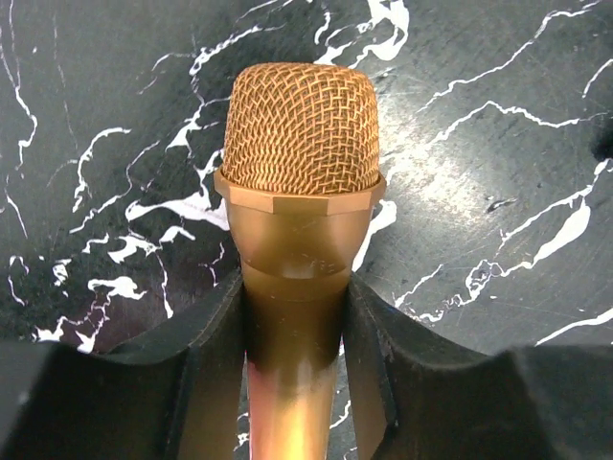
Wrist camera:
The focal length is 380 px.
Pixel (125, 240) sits 149 mm from the camera.
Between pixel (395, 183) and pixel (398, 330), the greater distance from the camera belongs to pixel (395, 183).
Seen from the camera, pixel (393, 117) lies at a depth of 131 mm.
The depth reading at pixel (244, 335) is 127 mm.
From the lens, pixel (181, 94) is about 130 mm away.
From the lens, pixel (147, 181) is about 140 mm away.
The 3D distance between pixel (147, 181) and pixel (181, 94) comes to 35 mm.
